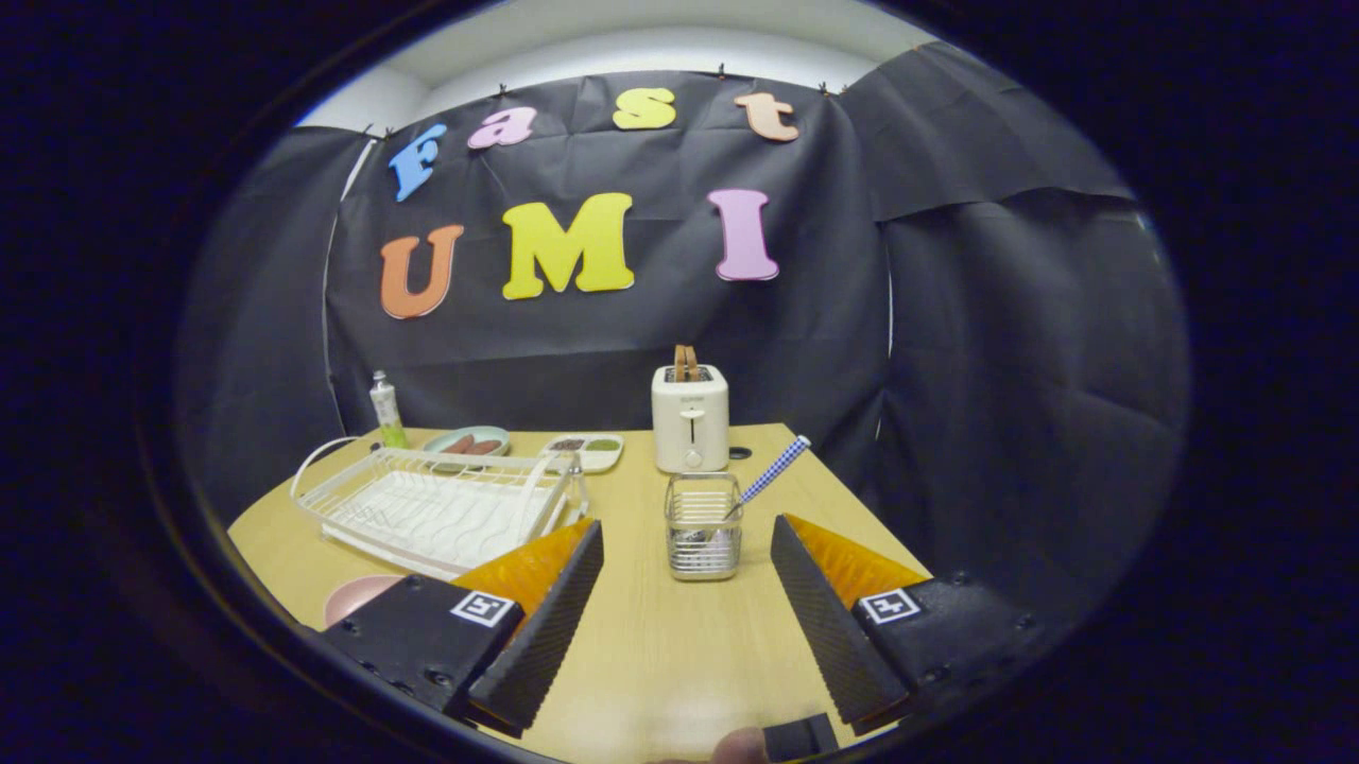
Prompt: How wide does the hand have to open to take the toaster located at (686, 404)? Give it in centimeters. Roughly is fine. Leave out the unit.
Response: 12

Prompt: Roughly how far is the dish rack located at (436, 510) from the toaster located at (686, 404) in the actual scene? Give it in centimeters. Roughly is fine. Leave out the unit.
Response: 43

